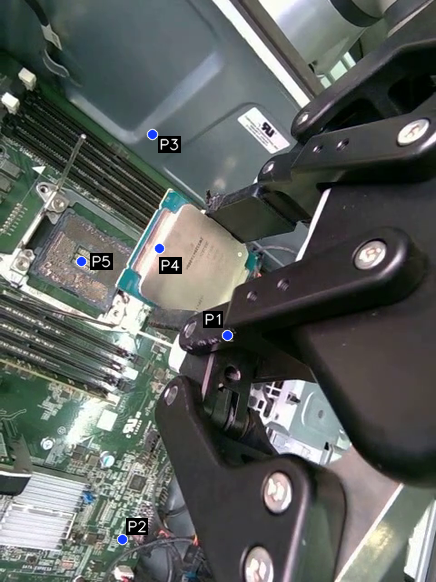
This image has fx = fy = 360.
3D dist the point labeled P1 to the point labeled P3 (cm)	20
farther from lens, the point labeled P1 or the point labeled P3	point labeled P3
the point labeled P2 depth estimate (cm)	27
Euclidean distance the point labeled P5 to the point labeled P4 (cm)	13
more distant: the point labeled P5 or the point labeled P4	point labeled P5
